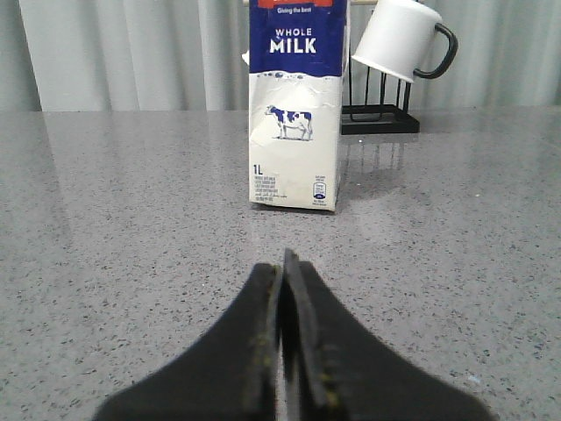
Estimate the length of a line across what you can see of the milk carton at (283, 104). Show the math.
Actual size ≈ 7.2 cm
Opposite edges: (249, 104), (340, 105)
Size in the image = √((340 - 249)² + (105 - 104)²) = 91 px
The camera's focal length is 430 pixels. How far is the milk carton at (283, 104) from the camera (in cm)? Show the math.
Distance from the camera = focal length × actual size / size in the image = 430 × 7.2 / 91 = 34.0 cm
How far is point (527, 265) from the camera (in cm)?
28.6
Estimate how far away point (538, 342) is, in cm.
21.9
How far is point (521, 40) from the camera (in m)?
0.739
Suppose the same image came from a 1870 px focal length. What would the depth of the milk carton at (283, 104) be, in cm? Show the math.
Distance from the camera = focal length × actual size / size in the image = 1870 × 7.2 / 91 = 148.0 cm
